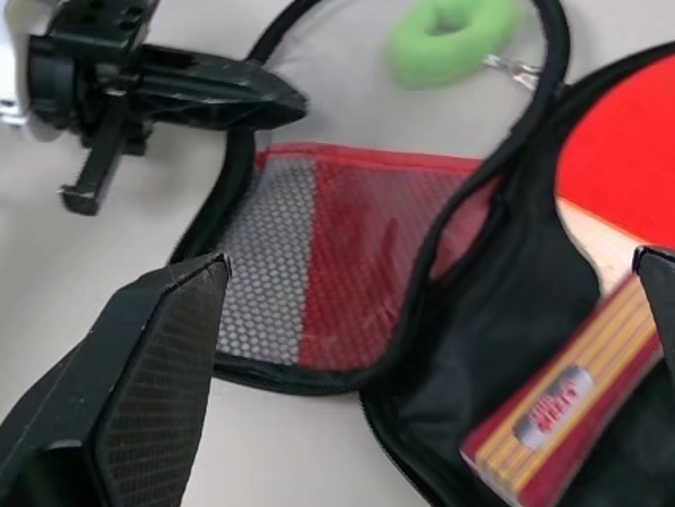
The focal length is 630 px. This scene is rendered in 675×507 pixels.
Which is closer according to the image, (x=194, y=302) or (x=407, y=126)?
(x=194, y=302)

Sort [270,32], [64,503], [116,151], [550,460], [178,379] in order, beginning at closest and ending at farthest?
1. [64,503]
2. [178,379]
3. [550,460]
4. [116,151]
5. [270,32]

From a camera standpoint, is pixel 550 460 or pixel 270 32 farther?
pixel 270 32

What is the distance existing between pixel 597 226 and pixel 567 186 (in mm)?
22

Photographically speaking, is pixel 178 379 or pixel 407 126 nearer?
pixel 178 379

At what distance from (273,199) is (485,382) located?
13.1 centimetres

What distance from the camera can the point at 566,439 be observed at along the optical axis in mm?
199

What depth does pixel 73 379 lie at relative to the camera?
0.226 ft

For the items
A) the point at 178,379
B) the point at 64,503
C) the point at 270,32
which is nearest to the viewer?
the point at 64,503

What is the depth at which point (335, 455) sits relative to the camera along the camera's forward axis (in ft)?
0.759

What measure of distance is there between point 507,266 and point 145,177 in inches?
7.56

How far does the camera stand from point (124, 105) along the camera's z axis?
0.280 m

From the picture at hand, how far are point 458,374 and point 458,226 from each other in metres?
0.066

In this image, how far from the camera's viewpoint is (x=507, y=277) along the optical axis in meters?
0.249

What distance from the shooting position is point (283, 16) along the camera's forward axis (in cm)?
36.1

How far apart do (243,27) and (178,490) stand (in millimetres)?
347

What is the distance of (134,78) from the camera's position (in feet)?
0.886

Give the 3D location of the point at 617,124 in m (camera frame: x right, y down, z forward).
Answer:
(0.126, -0.058, 0.269)

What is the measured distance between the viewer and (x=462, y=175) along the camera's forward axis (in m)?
0.282

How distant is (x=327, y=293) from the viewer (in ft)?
0.863

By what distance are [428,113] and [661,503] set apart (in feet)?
0.654

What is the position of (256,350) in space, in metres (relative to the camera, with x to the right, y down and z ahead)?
(-0.032, 0.039, 0.255)

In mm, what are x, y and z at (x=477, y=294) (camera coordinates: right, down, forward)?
(56, 16, 247)
